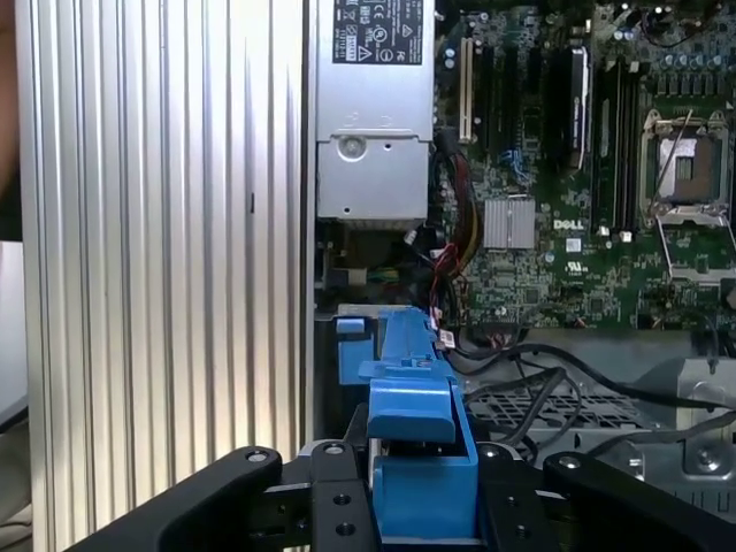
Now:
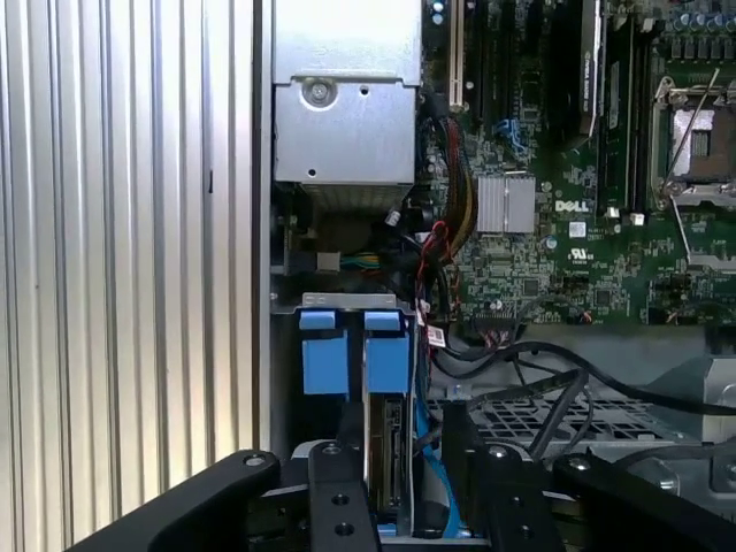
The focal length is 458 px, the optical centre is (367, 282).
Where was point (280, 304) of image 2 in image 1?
[318, 312]
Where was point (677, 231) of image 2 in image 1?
[662, 247]
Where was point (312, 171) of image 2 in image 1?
[347, 209]
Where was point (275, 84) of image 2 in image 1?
[318, 141]
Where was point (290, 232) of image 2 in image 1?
[327, 254]
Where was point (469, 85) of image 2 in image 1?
[477, 121]
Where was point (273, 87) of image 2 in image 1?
[316, 143]
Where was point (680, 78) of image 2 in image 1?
[665, 111]
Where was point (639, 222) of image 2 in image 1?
[628, 239]
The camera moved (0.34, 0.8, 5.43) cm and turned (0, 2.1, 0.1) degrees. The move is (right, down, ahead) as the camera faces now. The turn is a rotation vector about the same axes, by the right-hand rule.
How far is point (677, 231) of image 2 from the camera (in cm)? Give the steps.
Same point in image 1: (662, 247)
Lens distortion: small
Corrected for the turn = (662, 247) rotated by (0, -2.1, -0.1) degrees = (639, 247)
Disparity in x = 639 - 677 = -38 px
Pixels from centre = 639 - 367 = 272 px
Depth = (focal length · move right - pixels from centre · move ahead) / disparity = (458 · 0.34 - 272 · 5.43) / (-38) = (155.72 - 1476.96) / (-38) = -1321.24 / (-38) = 34.8 cm
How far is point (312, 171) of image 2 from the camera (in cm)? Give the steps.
Same point in image 1: (347, 209)
Lens distortion: small
Corrected for the turn = (347, 209) rotated by (0, -2.1, -0.1) degrees = (330, 209)
Disparity in y = 209 - 171 = 38 px
Pixels from centre = 209 - 282 = -73 px
Depth = (focal length · move down - pixels from centre · move ahead) / disparity = (458 · 0.8 - (-73) · 5.43) / 38 = (366.4 - (-396.39)) / 38 = 762.79 / 38 = 20.1 cm
